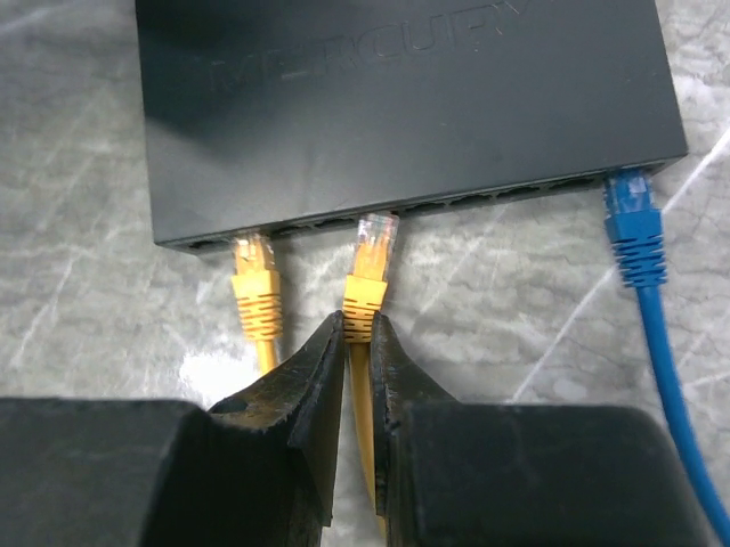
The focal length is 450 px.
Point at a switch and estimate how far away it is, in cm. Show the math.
Pixel: (399, 101)
Edges: (145, 127), (673, 88)
Size in pixels = sqrt((673 - 145)^2 + (127 - 88)^2) = 529 px
Physical size ≈ 15.8 cm
Distance from the camera = focal length * physical size / size in pixels = 450 * 15.8 / 529 = 13.4 cm
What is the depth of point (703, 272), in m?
0.141
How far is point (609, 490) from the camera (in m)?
0.030
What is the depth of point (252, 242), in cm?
14.4
